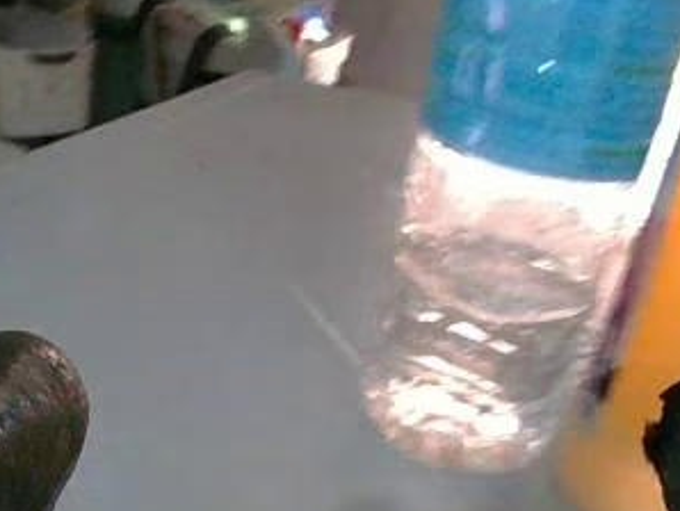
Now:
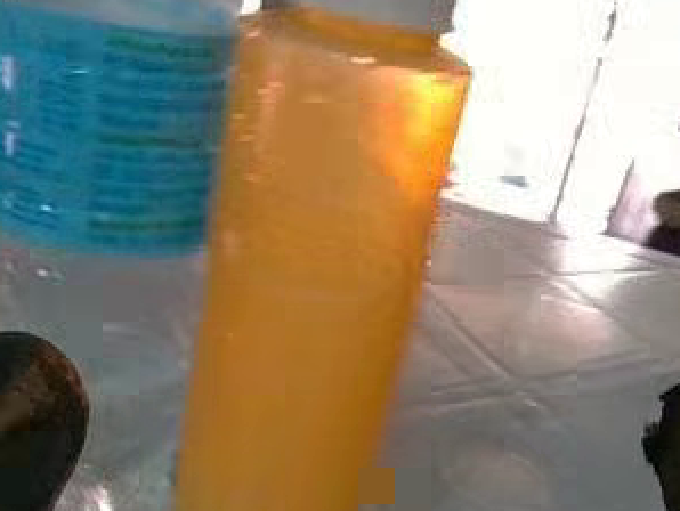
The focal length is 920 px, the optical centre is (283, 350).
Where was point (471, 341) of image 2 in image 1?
out of view
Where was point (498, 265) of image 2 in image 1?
hidden
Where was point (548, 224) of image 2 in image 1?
out of view
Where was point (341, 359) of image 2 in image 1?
out of view
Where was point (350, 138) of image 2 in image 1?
out of view
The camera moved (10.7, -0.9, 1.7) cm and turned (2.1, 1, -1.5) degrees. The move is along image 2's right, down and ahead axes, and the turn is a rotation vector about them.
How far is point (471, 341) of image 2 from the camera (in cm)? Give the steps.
In image 1: out of view, so can't triangulate
Estimated depth ~ 42.9 cm
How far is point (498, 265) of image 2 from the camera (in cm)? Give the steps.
In image 1: hidden, so can't triangulate
Estimated depth ~ 54.1 cm
